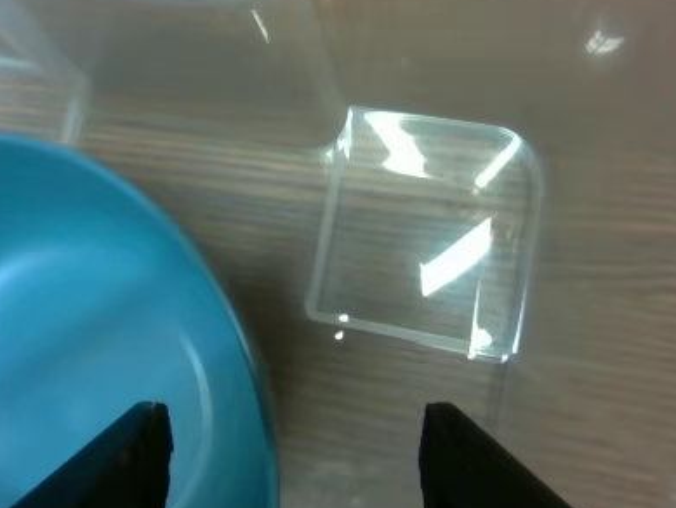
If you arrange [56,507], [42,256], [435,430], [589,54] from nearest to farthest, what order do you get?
[56,507], [435,430], [42,256], [589,54]

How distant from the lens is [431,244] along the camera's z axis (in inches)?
7.76

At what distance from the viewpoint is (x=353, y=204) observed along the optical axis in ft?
0.656

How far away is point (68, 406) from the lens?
0.604 feet

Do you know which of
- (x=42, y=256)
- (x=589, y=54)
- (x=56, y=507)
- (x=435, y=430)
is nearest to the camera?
(x=56, y=507)

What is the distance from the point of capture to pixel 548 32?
0.667ft

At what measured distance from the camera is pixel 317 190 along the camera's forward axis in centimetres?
20.1

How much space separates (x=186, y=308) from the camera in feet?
0.597

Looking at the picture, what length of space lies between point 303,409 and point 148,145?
11.2cm

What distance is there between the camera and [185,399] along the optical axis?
0.186 m

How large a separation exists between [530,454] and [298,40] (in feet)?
0.525

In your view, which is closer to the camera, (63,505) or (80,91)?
(63,505)

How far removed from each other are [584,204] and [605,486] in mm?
92

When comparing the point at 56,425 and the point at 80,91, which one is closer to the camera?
the point at 56,425

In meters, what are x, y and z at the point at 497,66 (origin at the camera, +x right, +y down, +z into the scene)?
(0.056, -0.067, 0.204)

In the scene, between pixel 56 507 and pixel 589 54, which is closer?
pixel 56 507

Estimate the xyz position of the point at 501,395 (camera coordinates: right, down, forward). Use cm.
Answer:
(5.4, 4.7, 19.6)

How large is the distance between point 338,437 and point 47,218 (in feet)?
0.392

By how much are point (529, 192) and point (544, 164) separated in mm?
12

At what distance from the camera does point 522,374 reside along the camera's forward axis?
0.644ft

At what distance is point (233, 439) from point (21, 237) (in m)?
0.093

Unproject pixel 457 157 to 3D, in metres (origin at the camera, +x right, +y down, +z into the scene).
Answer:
(0.041, -0.033, 0.198)

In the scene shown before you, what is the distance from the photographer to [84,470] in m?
0.067
